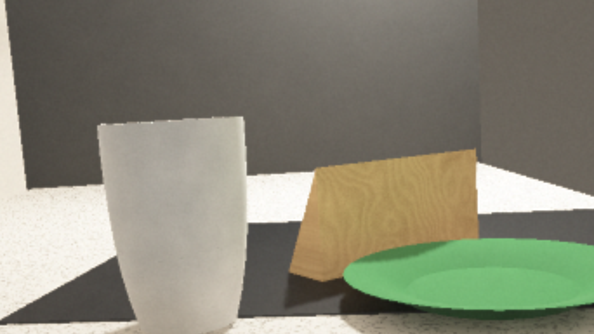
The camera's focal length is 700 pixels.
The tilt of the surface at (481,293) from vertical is 90 deg.
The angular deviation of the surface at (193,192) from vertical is 3 deg.
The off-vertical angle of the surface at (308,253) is 0 deg.
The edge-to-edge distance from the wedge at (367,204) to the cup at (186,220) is 68 mm.
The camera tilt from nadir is 85 deg.
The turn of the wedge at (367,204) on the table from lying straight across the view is 34 deg.
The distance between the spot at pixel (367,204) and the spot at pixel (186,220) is 170 mm.
